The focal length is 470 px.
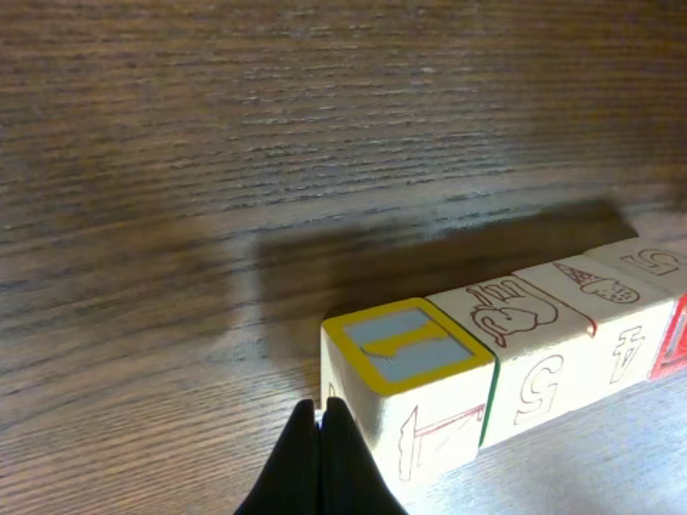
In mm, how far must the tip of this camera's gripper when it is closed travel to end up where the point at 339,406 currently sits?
11

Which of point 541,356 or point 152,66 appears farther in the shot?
point 541,356

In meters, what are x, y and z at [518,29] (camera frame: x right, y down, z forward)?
(0.040, -0.052, 0.106)

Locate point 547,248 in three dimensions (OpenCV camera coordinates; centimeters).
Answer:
(6.1, -0.3, 14.1)

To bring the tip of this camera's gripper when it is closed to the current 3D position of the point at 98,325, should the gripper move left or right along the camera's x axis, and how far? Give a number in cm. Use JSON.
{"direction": "left", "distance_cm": 4.4}

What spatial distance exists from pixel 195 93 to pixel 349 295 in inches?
2.28

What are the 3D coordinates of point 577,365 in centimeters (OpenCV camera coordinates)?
(5.6, 2.6, 11.4)

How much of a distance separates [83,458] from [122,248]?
0.166ft

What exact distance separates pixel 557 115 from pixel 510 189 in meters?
0.022

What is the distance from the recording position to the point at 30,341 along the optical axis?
0.085 m

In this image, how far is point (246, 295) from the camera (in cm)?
10.2

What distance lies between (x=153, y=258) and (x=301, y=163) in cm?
3.5

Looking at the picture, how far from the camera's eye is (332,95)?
0.093 metres

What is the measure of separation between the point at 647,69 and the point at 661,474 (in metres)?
0.242

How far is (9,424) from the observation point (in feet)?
0.293

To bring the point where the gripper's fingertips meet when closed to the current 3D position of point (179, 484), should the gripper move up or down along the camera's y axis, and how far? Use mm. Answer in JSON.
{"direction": "down", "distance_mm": 23}

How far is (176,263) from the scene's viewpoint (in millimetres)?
92

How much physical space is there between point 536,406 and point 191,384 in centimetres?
8.1

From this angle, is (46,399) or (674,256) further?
(674,256)

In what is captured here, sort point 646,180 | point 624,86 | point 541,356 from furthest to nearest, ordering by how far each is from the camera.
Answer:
point 646,180, point 624,86, point 541,356

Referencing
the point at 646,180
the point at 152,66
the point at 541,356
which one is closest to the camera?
the point at 152,66

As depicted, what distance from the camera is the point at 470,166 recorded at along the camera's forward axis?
0.379ft

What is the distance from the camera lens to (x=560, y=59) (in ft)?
0.376

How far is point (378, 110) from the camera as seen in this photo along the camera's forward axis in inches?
3.89

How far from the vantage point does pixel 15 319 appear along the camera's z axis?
3.25 inches

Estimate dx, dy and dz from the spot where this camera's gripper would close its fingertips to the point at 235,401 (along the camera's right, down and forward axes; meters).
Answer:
(-0.022, 0.001, 0.017)
